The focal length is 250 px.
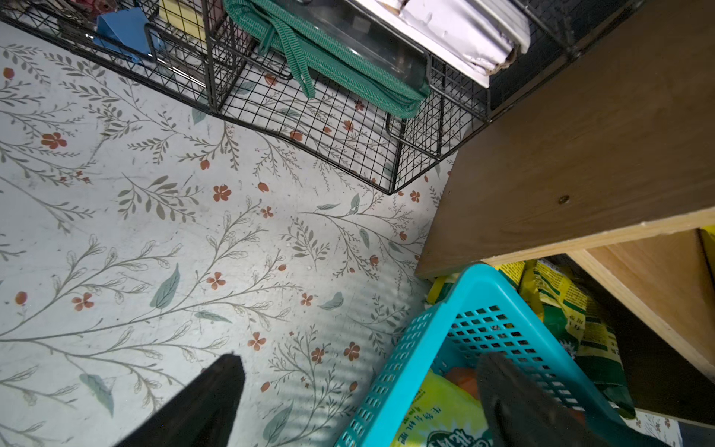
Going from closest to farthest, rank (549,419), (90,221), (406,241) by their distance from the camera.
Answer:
(549,419) < (90,221) < (406,241)

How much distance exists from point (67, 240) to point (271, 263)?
15.2cm

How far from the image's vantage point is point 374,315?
277 mm

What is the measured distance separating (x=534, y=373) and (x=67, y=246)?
0.42 m

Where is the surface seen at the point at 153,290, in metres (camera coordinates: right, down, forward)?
(-0.168, 0.052, 0.207)

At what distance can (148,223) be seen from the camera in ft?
0.71

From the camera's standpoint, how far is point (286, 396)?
223 mm

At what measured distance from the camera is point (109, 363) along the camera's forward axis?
18.5 cm

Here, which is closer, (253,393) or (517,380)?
(517,380)

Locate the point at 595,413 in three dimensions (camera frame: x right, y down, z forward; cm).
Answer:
(22.2, 16.6, 23.2)

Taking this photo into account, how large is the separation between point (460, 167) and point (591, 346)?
26.9cm

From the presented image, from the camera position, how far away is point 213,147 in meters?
0.26

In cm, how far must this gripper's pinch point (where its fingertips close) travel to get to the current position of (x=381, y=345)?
19.2

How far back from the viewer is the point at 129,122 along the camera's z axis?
233 mm

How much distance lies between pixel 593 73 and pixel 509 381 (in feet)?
0.93

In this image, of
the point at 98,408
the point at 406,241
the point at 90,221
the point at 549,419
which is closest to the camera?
the point at 549,419

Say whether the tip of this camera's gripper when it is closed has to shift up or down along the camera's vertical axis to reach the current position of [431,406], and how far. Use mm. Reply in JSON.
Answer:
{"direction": "down", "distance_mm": 89}

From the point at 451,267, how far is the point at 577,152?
13.6cm

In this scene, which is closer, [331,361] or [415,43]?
[415,43]

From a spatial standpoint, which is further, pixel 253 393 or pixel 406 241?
pixel 406 241

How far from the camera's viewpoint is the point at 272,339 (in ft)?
0.76

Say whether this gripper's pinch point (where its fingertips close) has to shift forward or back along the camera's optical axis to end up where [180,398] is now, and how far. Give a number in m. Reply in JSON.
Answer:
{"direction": "back", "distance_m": 0.026}

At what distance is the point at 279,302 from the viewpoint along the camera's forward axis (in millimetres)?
243

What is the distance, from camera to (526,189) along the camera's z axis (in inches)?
8.70

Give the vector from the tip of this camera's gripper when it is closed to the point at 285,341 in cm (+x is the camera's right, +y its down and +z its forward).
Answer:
(-6.8, 5.3, 14.0)

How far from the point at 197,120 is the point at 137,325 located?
18.6cm

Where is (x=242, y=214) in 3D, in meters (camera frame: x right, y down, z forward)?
(-0.115, -0.008, 0.251)
